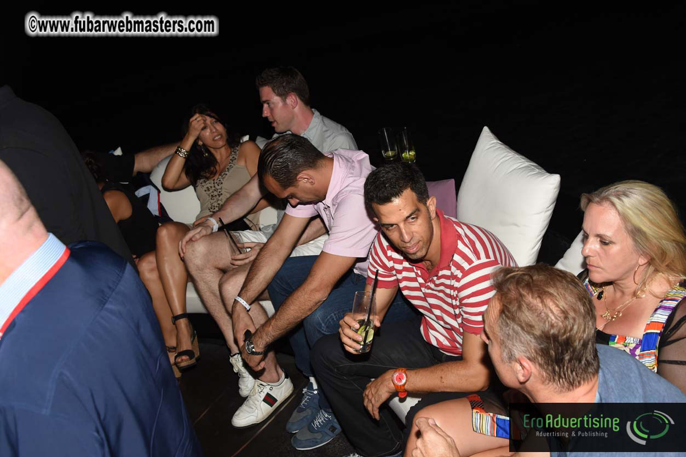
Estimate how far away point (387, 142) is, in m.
3.21
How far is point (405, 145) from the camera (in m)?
3.14
